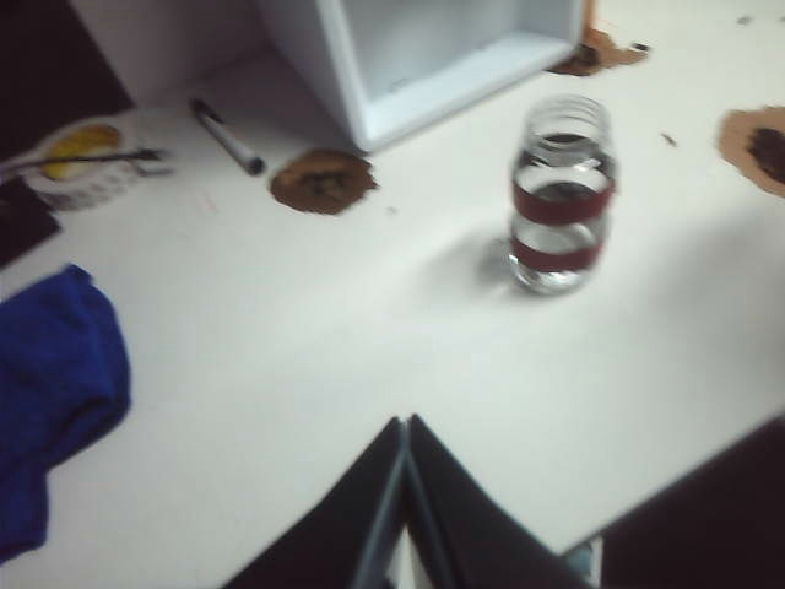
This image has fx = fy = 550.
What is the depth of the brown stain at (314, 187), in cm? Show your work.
True size ≈ 8.4 cm
Edges: (285, 204), (363, 160)
Apparent size = √((363 − 285)² + (204 − 160)²) = 90 px
Distance = focal length × true size / apparent size = 550 × 8.4 / 90 = 51.3 cm
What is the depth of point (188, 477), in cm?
37.5
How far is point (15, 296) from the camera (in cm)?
46.0
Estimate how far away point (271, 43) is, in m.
0.67
